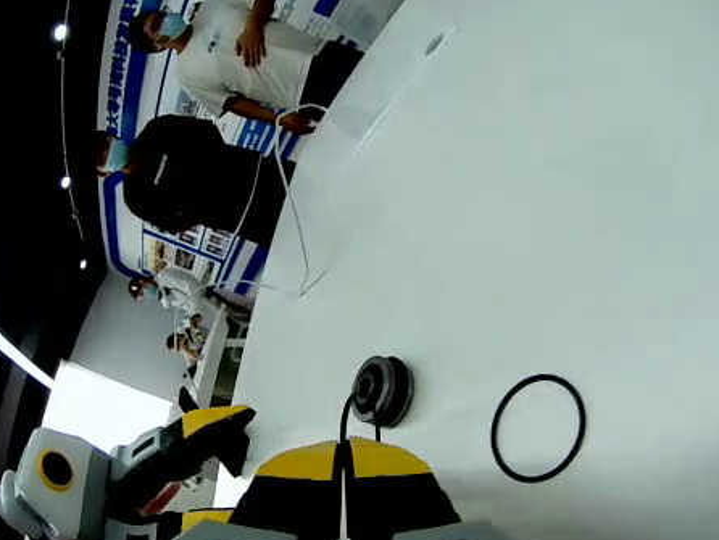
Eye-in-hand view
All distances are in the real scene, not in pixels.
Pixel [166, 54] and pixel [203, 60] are 1227 mm apart.
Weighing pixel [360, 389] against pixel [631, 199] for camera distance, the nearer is pixel [631, 199].
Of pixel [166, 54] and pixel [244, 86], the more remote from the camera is pixel [166, 54].
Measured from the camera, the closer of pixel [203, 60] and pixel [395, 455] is pixel [395, 455].
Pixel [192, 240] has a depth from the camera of 3246 mm.
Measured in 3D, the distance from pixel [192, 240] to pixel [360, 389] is 3523 mm.
